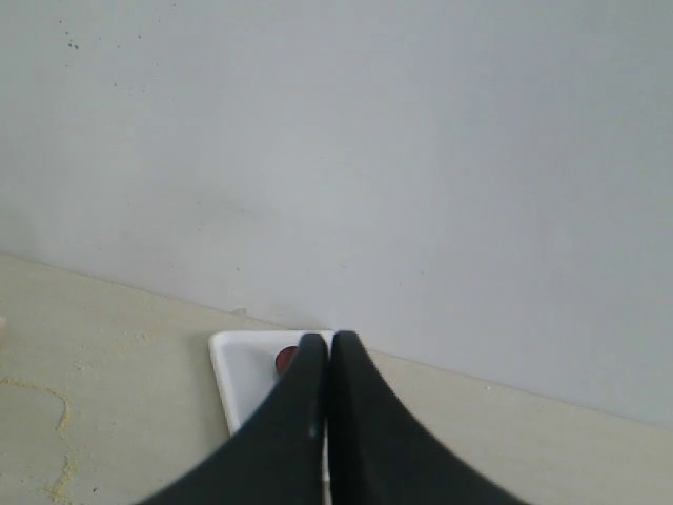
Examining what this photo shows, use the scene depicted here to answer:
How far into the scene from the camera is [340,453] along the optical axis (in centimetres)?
9.6

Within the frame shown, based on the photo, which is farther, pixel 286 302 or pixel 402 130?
pixel 286 302

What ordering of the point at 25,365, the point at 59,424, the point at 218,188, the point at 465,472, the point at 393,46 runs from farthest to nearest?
the point at 218,188 → the point at 393,46 → the point at 25,365 → the point at 59,424 → the point at 465,472

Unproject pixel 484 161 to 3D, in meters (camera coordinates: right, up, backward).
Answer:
(0.177, 0.081, -0.615)

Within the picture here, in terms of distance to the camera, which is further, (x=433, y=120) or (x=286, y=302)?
(x=286, y=302)

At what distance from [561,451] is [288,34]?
1.845 ft

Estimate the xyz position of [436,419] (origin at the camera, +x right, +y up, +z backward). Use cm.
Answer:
(11.4, -21.0, -57.9)

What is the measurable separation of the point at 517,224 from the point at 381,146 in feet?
0.623

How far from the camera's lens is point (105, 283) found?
2.469 ft

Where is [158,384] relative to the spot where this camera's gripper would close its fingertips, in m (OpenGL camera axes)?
(-0.182, -0.128, -0.420)

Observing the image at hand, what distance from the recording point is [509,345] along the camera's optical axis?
671 mm

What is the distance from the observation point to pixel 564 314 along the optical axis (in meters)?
0.646

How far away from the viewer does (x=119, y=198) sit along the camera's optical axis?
726mm

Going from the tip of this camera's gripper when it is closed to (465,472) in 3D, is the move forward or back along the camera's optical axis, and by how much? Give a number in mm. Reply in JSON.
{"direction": "back", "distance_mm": 51}

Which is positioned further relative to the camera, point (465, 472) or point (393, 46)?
point (393, 46)

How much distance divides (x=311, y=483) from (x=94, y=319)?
655 mm

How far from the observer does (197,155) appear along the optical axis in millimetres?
686

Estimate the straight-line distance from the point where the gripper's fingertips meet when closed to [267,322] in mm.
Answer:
622

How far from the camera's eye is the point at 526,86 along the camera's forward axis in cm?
58.4

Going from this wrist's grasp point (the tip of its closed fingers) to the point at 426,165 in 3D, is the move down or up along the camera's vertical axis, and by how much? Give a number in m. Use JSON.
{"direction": "up", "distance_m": 0.110}

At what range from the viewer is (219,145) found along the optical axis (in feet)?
2.219

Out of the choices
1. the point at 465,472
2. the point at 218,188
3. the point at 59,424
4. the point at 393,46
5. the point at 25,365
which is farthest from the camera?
the point at 218,188

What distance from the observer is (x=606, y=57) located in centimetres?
56.0

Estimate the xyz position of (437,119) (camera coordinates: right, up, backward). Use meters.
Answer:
(0.122, 0.131, -0.613)

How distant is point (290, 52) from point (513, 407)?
50.9cm

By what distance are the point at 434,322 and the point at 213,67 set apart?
0.431 m
